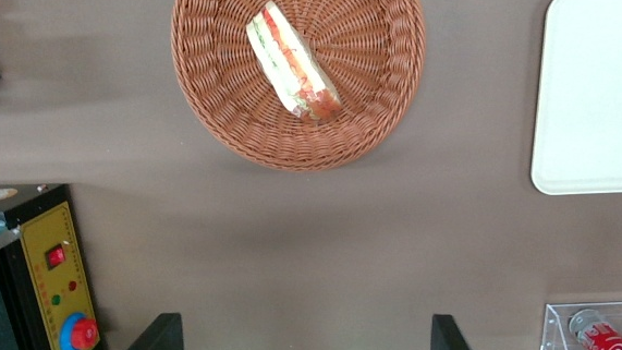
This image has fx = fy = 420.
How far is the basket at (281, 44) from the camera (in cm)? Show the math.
True size ≈ 28.9 cm
Edge pixels: (172, 44), (424, 44)
Size in pixels = 424 − 172 = 252 px
Distance from the camera = focal length × true size / size in pixels = 420 × 28.9 / 252 = 48.2 cm
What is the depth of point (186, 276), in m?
0.640
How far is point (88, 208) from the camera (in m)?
0.607
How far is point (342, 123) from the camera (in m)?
0.550
